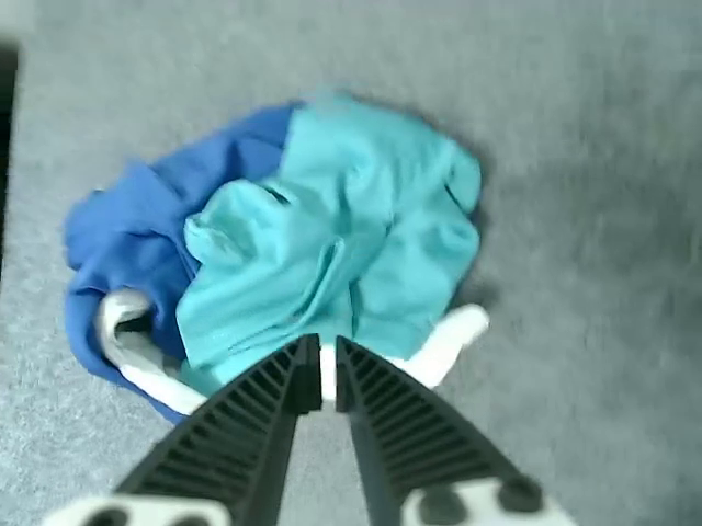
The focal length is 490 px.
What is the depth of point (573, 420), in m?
0.275
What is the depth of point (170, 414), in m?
0.314
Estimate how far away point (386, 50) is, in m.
0.341
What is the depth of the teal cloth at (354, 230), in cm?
27.9
